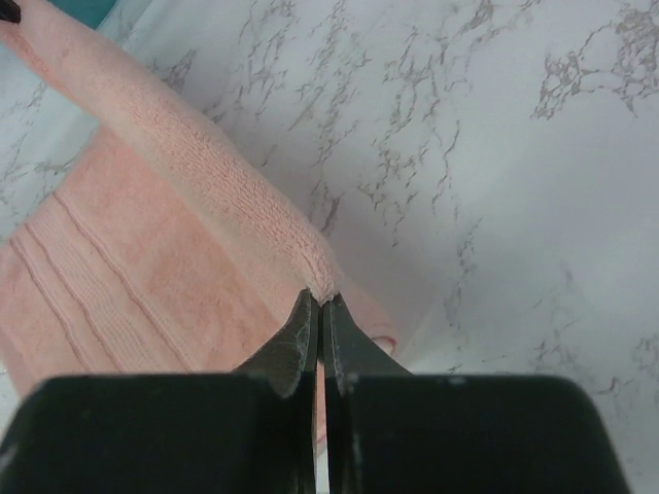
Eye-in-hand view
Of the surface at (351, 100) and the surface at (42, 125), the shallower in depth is the surface at (351, 100).
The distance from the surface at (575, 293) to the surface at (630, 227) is 1.9 inches.
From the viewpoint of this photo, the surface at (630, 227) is 8.8 inches away.
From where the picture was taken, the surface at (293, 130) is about 12.6 inches away.
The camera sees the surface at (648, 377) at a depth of 8.0 inches.
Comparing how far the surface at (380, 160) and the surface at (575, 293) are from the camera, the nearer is the surface at (575, 293).
